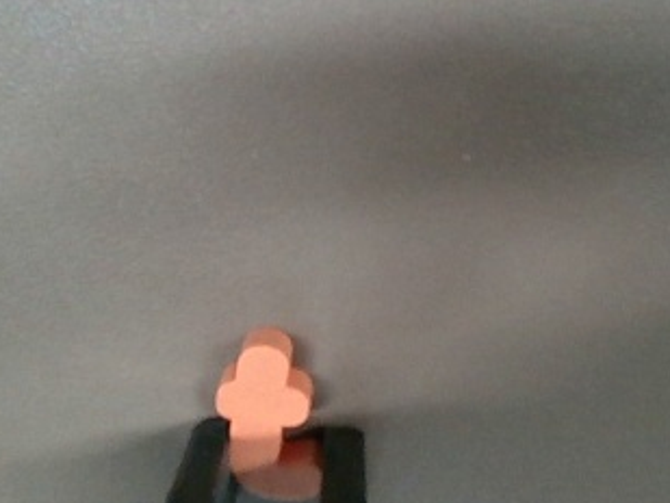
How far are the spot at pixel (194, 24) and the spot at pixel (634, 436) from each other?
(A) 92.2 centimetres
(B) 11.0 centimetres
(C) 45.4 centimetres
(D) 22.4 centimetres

B

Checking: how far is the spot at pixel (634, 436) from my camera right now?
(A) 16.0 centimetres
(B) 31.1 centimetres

A

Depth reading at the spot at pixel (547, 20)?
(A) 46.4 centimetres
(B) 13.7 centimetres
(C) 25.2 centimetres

B

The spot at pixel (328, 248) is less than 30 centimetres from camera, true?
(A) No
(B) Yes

B

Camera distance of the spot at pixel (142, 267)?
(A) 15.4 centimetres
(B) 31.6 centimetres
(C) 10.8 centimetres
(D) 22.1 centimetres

A

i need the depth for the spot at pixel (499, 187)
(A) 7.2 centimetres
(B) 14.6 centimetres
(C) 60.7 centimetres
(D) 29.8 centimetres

B

